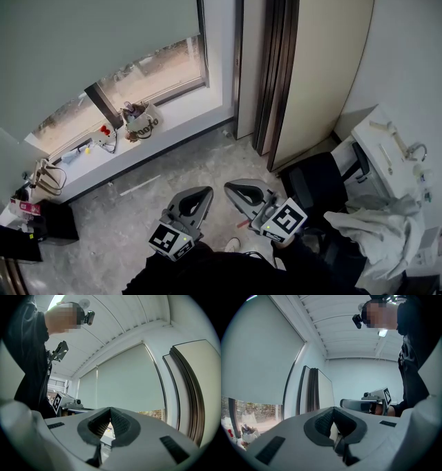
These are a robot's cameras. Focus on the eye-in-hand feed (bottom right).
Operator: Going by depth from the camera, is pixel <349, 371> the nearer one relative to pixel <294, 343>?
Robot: nope
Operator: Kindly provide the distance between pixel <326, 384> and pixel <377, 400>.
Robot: 1.17 m
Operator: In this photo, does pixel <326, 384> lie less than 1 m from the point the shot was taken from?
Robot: nope
